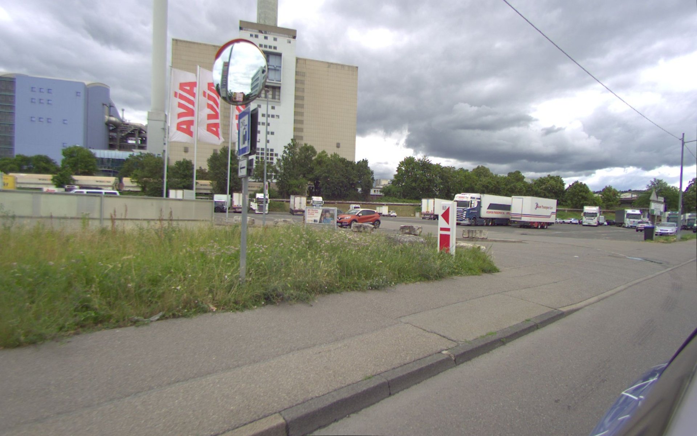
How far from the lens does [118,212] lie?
324 inches

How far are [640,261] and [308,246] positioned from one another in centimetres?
1221

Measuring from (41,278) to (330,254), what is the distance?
3.96 meters

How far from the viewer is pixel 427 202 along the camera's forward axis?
222 feet

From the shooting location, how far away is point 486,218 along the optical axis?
1814 inches

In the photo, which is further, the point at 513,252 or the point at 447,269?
the point at 513,252

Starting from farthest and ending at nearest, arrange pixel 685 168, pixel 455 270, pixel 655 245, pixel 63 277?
pixel 685 168
pixel 655 245
pixel 455 270
pixel 63 277

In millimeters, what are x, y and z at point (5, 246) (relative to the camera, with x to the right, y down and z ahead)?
(-4551, 424, 4841)

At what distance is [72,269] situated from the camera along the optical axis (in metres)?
4.28

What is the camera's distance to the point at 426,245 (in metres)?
8.53

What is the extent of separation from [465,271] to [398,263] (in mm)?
2083

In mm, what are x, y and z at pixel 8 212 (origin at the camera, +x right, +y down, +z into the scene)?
(-6607, -36, 7095)

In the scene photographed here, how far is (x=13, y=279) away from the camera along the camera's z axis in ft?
10.6

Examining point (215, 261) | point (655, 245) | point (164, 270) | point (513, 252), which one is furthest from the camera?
point (655, 245)

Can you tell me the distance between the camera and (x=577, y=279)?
328 inches

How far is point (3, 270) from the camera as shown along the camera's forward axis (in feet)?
13.4

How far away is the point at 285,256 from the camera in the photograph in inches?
239

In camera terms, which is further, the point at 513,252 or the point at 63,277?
the point at 513,252

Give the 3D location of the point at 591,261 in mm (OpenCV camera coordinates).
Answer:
(8301, 1520, 12087)

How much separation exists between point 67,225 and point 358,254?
505cm

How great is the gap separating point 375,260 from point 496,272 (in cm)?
356

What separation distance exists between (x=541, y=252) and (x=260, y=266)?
40.2 feet

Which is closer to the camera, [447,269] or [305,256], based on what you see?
[305,256]
